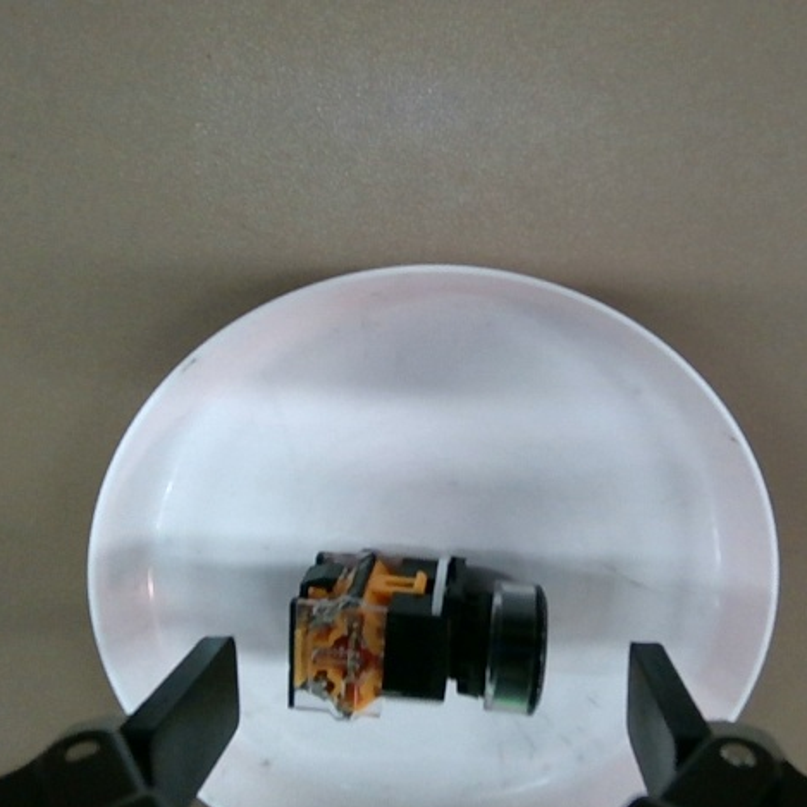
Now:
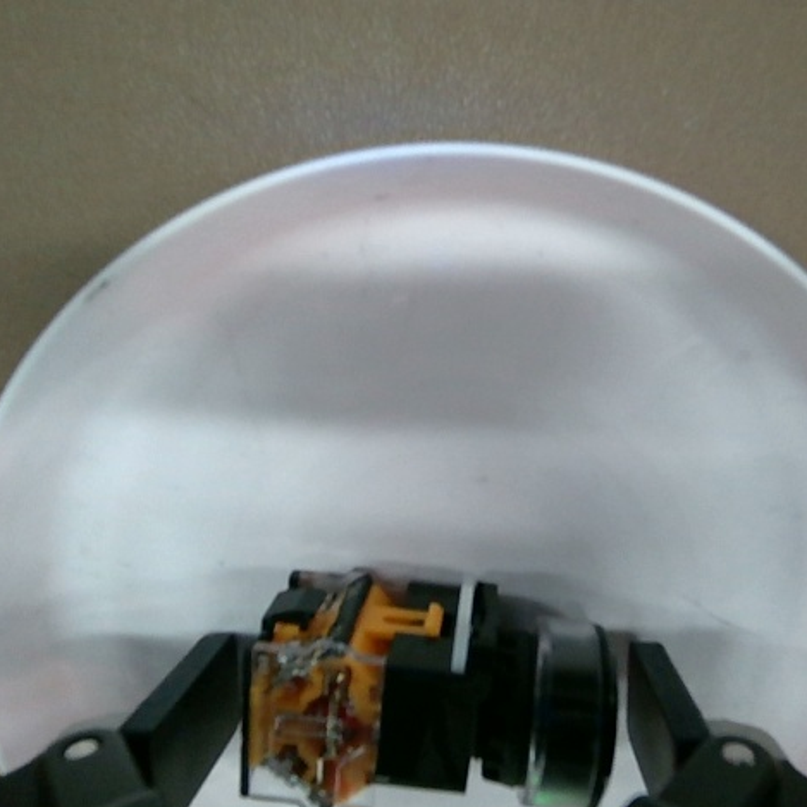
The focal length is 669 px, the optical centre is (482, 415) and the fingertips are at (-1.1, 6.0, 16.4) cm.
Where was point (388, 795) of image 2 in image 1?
[390, 704]
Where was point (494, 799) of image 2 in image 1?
[464, 706]
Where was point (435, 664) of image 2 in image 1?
[421, 611]
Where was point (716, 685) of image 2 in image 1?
[631, 626]
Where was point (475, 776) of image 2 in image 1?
[451, 691]
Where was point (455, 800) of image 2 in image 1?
[437, 707]
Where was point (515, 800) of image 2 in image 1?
[479, 707]
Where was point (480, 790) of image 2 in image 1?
[455, 700]
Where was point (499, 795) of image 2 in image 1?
[468, 704]
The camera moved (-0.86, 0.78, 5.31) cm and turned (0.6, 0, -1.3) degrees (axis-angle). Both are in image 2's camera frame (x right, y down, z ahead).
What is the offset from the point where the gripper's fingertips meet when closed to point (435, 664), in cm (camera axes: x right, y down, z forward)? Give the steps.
In image 1: (421, 611)
Lens distortion: small
Without the rotation = (421, 611) rotated by (-0.6, 0, 1.3) degrees = (416, 617)
Shift in y = 617 − 664 = -47 px
Pixels from centre = 617 − 415 = 202 px
Depth = (focal length × move down − pixels from centre × move ahead) / shift = (669 × 0.78 − 202 × 5.31) / (-47) = (521.82 − 1072.62) / (-47) = -550.8 / (-47) = 11.7 cm
Right of the camera = (x − centre x) × depth / focal length = (435 − 482) × 11.7 / 669 = -0.8 cm
Down from the camera = (y − centre y) × depth / focal length = (664 − 415) × 11.7 / 669 = 4.4 cm
Offset = (right, down, depth) − fingertips = (-0.8, 4.4, 11.7) − (-1.1, 6.0, 16.4) = (0.3, -1.6, -4.7) cm
Between the fingers? no
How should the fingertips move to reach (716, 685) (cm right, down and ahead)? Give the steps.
In image 1: (631, 626)
Lens distortion: small
Without the rotation = (631, 626) rotated by (-0.6, 0, 1.3) degrees = (627, 637)
Shift in x = 627 − 716 = -89 px
Pixels from centre = 627 − 482 = 145 px
Depth = (focal length × move right − pixels from centre × move ahead) / shift = (669 × (-0.86) − 145 × 5.31) / (-89) = (-575.34 − 769.95) / (-89) = -1345.29 / (-89) = 15.1 cm
Right of the camera = (x − centre x) × depth / focal length = (716 − 482) × 15.1 / 669 = 5.3 cm
Down from the camera = (y − centre y) × depth / focal length = (685 − 415) × 15.1 / 669 = 6.1 cm
Offset = (right, down, depth) − fingertips = (5.3, 6.1, 15.1) − (-1.1, 6.0, 16.4) = (6.4, 0.1, -1.3) cm
Between the fingers? no
